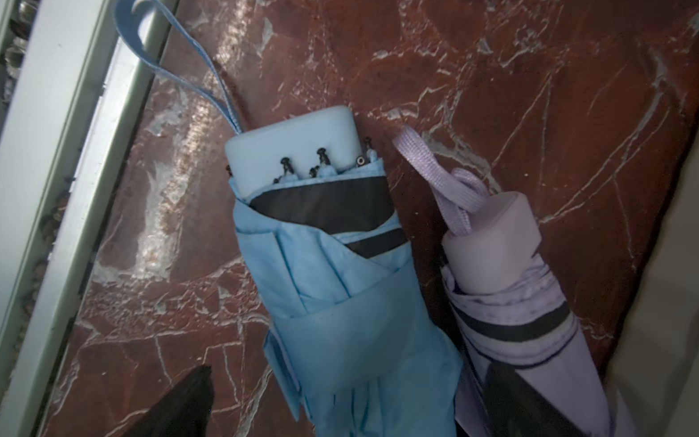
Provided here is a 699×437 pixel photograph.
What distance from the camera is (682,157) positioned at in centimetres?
17.3

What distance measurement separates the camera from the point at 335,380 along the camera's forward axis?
115mm

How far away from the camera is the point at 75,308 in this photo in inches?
5.69

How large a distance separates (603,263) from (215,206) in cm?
22.2

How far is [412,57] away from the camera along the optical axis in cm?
14.3

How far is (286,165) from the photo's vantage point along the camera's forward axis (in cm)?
11.3

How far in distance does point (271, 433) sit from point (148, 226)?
124 millimetres

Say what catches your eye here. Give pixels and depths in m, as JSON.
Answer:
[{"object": "folded light blue umbrella", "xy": [347, 316], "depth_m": 0.113}, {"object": "lilac umbrella", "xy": [513, 307], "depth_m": 0.123}]

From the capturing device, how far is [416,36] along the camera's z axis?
141 mm

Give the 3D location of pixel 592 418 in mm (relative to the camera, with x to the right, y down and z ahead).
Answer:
(106, 81, 133)

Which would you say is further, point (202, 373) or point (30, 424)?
point (30, 424)

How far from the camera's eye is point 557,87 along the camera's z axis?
155mm

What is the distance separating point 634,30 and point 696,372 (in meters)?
0.163

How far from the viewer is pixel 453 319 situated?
0.174m

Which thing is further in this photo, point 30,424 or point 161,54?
point 30,424

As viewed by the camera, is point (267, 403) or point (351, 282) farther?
point (267, 403)

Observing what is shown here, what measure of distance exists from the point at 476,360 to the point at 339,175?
0.099 m

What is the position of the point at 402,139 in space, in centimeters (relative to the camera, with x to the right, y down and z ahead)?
(2.2, -3.0, 12.2)
